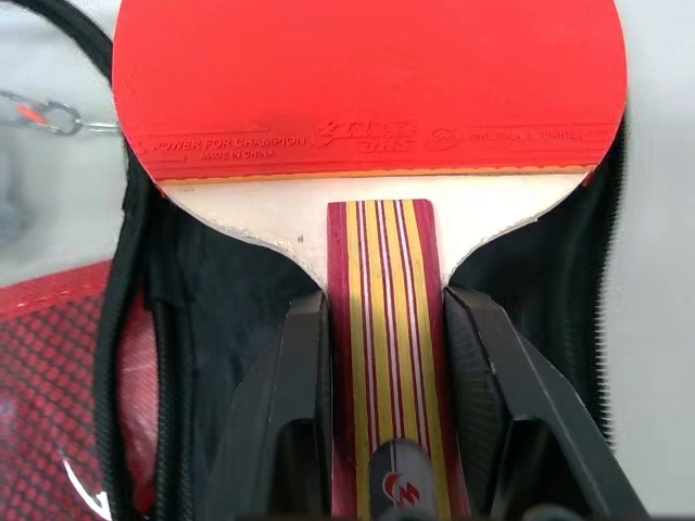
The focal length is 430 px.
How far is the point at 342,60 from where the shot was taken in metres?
0.11

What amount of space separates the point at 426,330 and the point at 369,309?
1.2 centimetres

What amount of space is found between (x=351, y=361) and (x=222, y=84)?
0.07 meters

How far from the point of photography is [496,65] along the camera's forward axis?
0.355ft

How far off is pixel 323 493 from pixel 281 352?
0.85 inches

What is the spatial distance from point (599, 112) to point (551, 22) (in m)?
0.03

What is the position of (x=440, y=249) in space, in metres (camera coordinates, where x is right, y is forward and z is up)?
(0.022, 0.098, 0.003)

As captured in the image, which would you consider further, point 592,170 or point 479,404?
point 592,170

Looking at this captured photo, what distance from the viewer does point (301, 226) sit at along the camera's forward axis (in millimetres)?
100

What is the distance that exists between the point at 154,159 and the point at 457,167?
0.241 ft

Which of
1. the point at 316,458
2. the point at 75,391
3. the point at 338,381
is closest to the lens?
the point at 316,458

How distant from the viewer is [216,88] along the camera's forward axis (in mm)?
105

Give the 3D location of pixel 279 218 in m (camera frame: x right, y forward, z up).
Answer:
(-0.015, 0.100, 0.010)

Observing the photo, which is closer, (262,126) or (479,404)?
(479,404)

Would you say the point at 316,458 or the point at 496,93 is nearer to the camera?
the point at 316,458

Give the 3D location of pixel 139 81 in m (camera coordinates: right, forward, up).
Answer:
(-0.050, 0.105, 0.044)

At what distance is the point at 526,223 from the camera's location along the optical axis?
103 millimetres

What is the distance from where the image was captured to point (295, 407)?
6.0 centimetres

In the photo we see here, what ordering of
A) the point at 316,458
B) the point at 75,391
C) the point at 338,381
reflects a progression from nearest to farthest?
1. the point at 316,458
2. the point at 338,381
3. the point at 75,391

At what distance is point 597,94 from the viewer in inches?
4.27

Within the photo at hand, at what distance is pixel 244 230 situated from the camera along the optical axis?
100 mm

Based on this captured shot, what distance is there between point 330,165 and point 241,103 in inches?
1.06

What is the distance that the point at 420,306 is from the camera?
0.285ft
